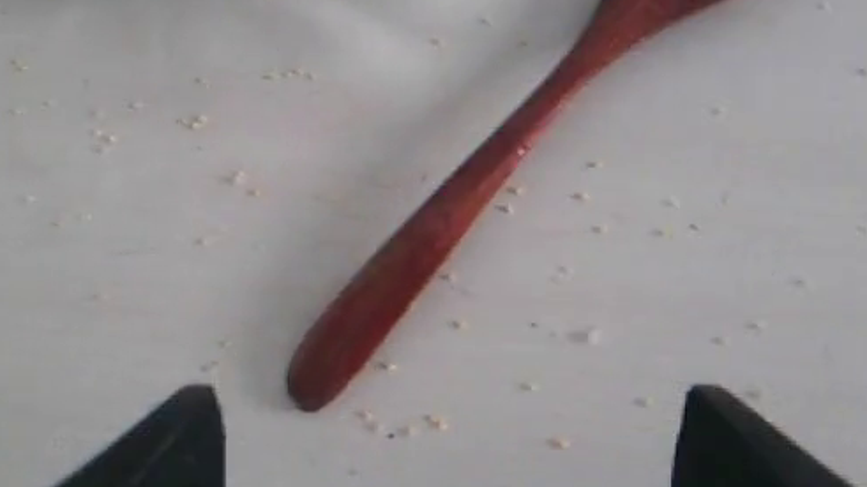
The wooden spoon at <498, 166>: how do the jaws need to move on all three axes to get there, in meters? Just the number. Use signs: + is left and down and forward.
(-0.011, -0.011, +0.094)
